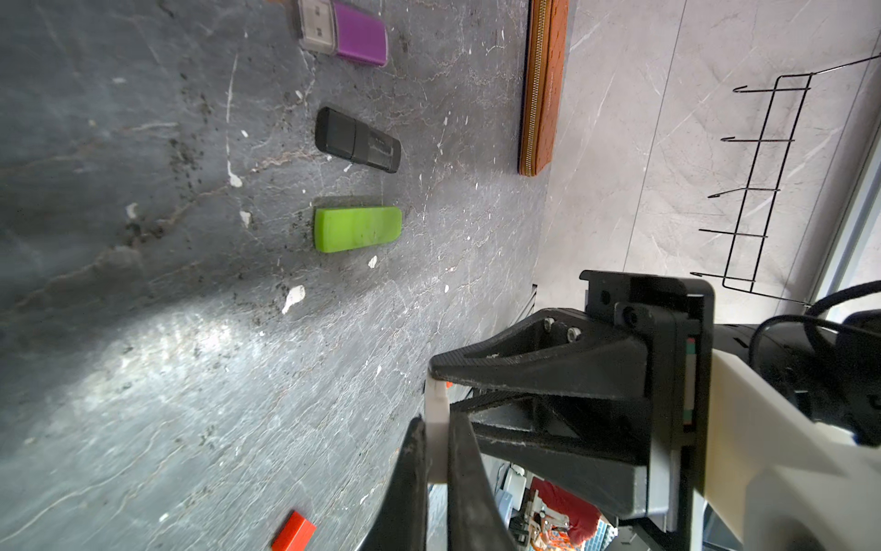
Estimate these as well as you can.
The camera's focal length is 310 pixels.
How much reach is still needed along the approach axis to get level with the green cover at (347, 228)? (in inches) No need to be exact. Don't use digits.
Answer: Three inches.
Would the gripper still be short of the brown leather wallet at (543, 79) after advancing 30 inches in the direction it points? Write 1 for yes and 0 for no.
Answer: 0
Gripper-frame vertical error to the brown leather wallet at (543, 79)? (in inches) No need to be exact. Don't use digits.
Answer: Up four inches.
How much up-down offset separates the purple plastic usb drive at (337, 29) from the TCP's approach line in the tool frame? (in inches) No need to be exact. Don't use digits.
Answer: Up four inches.
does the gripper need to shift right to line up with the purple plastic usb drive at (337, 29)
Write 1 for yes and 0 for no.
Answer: 0
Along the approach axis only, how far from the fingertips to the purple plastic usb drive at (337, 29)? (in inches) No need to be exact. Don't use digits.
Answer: Three inches.
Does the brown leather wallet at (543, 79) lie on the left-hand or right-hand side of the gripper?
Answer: Right.
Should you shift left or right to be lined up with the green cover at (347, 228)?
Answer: Left.
